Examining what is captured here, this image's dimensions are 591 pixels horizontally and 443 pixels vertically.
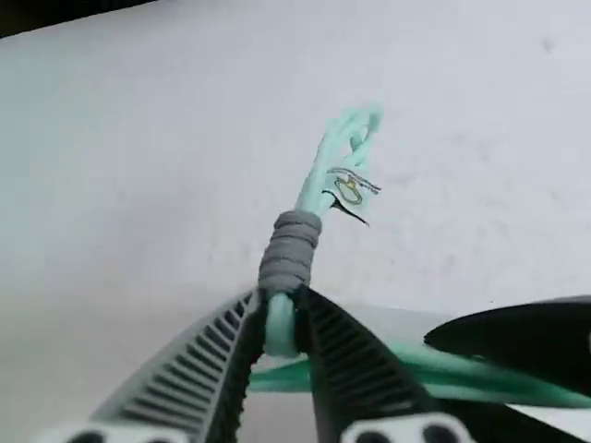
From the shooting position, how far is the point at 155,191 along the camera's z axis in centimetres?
30.8

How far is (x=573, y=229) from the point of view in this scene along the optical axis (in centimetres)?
31.1

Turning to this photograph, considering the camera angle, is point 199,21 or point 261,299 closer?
point 261,299

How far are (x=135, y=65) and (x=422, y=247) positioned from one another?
253 mm

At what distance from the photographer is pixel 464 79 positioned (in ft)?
1.055

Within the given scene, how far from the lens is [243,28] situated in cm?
32.0

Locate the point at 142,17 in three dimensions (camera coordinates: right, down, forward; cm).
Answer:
(-10.9, -14.9, 31.9)

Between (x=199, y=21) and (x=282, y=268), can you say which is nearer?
(x=282, y=268)

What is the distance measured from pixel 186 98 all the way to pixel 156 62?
0.035 m

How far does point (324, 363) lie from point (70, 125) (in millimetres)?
289

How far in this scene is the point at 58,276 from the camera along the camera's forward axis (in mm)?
300

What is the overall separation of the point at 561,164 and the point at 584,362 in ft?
0.880

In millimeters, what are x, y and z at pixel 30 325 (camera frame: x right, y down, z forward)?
(-179, 77, 295)

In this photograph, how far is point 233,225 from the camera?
306 millimetres

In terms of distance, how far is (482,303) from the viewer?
30.3 centimetres

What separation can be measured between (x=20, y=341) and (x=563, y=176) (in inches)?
16.16

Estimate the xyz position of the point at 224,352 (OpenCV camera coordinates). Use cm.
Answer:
(-1.5, 3.3, 10.2)

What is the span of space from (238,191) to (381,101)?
127 millimetres

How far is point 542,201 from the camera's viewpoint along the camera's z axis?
0.313 metres

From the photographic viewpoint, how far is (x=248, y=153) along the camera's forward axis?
31.2cm

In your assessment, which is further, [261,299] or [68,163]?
[68,163]
